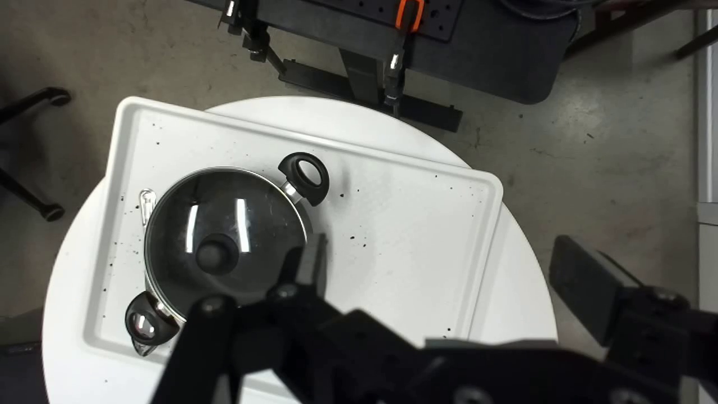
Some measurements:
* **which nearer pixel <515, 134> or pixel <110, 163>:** pixel <110, 163>
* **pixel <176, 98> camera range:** 166.3 centimetres
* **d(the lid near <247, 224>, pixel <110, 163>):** 27.0 centimetres
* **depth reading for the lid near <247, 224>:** 71.3 centimetres
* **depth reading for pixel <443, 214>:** 68.8 centimetres
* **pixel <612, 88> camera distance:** 153.1 centimetres
